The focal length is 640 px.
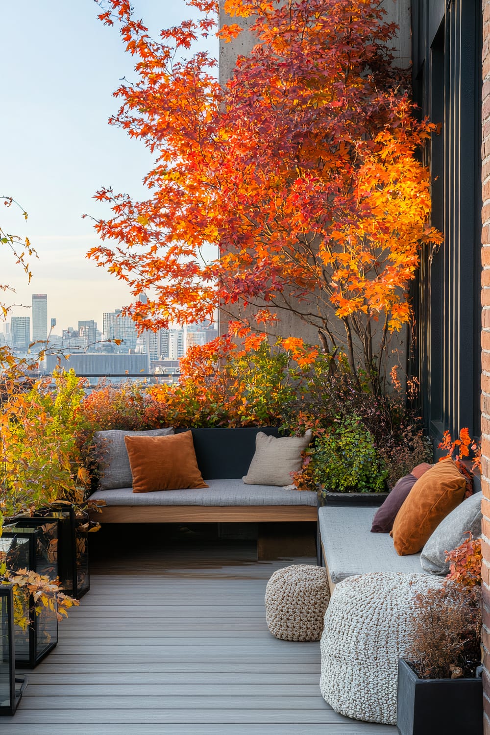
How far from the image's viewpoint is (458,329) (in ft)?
10.6

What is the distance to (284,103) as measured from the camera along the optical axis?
451cm

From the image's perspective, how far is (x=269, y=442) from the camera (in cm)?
470

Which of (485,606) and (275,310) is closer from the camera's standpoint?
(485,606)

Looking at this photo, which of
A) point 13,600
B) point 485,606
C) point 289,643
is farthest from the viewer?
point 289,643

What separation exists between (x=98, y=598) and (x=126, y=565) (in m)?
0.64

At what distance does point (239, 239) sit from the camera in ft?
15.4

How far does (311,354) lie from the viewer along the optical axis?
495 centimetres

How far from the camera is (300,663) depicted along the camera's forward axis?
2.86m

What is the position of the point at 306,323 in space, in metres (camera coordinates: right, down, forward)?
(0.54, -0.38, 5.61)

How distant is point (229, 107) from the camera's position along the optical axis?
15.7 ft

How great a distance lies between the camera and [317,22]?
15.3ft

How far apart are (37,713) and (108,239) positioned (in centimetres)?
345

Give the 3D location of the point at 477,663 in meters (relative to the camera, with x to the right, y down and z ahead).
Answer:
(0.70, 0.89, 1.92)

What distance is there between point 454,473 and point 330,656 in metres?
1.01

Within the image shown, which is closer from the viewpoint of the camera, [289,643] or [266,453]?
[289,643]

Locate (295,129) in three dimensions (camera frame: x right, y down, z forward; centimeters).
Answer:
(35, -167, 448)

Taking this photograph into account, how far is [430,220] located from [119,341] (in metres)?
2.20

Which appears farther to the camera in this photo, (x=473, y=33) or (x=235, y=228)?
(x=235, y=228)

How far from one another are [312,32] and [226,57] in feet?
3.95

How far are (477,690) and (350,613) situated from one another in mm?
560

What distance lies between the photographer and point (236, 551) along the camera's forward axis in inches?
183

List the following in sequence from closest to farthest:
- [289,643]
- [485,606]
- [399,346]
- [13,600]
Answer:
1. [485,606]
2. [13,600]
3. [289,643]
4. [399,346]
